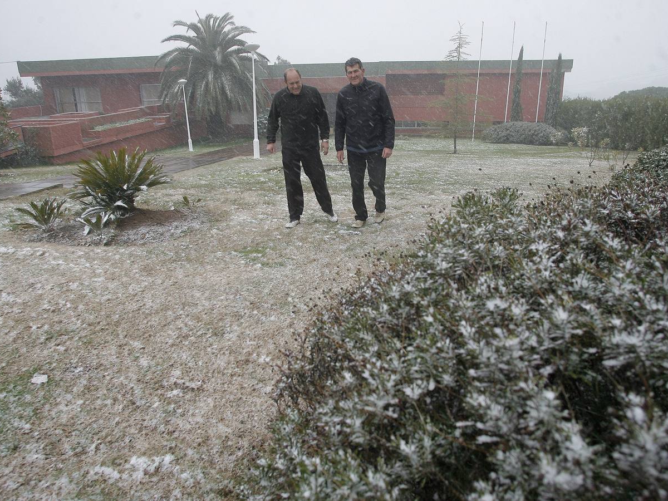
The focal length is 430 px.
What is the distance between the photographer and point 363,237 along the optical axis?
5.39 metres

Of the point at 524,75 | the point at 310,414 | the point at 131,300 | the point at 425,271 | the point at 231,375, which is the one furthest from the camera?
the point at 524,75

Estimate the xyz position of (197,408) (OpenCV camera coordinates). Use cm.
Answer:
(-84, 97, 265)

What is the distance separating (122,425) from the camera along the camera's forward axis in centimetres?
251

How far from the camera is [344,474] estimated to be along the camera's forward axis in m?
1.23

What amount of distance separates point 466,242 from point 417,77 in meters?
31.2

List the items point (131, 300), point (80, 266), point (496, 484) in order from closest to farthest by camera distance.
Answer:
1. point (496, 484)
2. point (131, 300)
3. point (80, 266)

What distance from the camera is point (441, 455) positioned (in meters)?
1.29

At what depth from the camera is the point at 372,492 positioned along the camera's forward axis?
1.17 metres

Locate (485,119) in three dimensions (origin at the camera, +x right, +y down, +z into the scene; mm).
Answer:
(9015, -7818, 25661)

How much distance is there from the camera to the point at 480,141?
26427 mm

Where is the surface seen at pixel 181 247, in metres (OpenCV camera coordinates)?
(-1.88, -0.04, 5.29)

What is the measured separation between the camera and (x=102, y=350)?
3.22 meters

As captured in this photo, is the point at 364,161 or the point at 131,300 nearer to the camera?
the point at 131,300

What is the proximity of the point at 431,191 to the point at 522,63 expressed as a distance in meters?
25.4

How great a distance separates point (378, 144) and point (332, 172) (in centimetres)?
578

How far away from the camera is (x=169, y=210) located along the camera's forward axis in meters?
6.67

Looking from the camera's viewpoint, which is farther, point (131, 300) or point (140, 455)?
point (131, 300)

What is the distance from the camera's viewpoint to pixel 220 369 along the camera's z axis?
2999 millimetres

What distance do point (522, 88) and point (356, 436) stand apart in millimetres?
32946

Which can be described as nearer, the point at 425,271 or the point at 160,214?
the point at 425,271

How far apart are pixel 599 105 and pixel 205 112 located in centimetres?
2240

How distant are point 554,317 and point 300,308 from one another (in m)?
2.63
